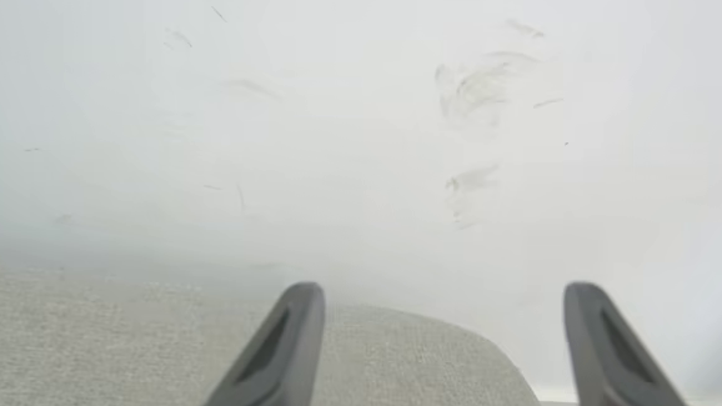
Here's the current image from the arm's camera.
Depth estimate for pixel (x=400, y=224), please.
568 mm
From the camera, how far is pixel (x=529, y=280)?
612 mm
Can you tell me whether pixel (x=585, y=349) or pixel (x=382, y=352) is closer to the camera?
pixel (x=585, y=349)
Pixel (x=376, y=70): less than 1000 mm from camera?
yes
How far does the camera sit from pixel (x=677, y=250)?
598 mm
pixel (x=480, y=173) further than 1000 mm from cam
no
